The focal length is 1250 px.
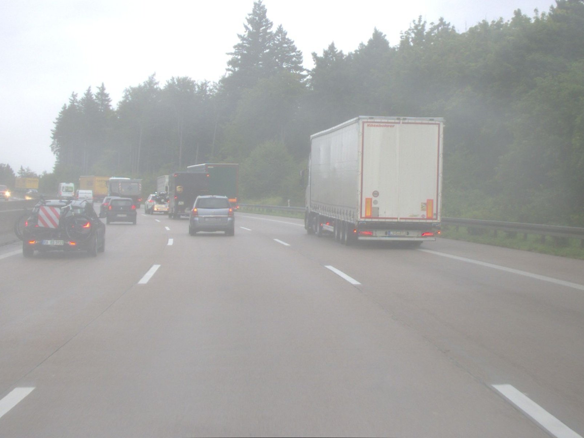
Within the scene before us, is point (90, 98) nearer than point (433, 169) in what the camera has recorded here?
Yes

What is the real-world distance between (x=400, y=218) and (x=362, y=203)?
1.18 m

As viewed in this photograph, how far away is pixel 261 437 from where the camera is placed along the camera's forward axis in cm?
809

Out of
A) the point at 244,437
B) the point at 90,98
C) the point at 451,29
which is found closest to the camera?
the point at 244,437

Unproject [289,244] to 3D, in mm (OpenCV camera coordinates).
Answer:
(-68, 723, 36635)

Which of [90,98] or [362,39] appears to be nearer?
[90,98]

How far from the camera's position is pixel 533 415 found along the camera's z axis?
29.5 ft

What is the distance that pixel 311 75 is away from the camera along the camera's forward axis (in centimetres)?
3667

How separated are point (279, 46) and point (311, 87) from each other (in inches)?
59.2

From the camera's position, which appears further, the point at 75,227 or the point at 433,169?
the point at 433,169

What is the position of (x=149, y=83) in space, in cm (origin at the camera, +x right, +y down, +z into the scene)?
(-327, -310, 2863)

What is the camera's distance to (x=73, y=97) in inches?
1118

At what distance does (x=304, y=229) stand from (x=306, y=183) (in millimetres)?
1365

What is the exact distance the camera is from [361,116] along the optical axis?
36.7m

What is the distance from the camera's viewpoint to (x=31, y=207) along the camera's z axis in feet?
93.0

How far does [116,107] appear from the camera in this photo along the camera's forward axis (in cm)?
2850

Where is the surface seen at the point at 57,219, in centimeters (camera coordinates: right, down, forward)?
(-533, 2, 2846)

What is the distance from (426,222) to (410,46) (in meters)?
5.10

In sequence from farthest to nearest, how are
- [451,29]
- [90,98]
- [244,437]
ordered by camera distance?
[451,29], [90,98], [244,437]

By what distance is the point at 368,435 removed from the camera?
8207 millimetres

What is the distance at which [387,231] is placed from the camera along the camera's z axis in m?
36.7

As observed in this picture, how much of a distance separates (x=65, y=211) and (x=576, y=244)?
52.0 feet

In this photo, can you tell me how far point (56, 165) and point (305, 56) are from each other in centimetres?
1040
